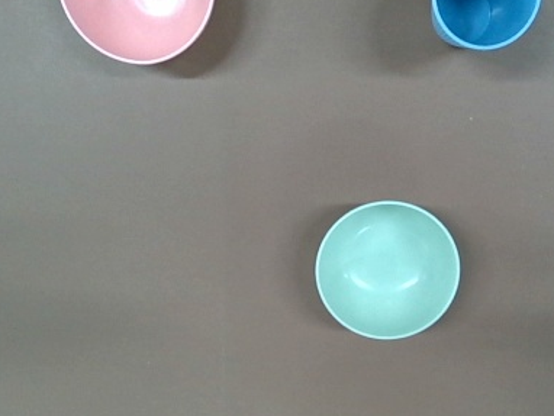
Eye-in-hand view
Depth estimate for point (315,296), please. Measure in meters.
0.585
what is distance of point (363,231) to the camera
Measure in meters.
0.559
What is the depth value of point (55,102), in meters?
0.585
Could you estimate how far point (103,186) is from the camera, in meters?
0.593
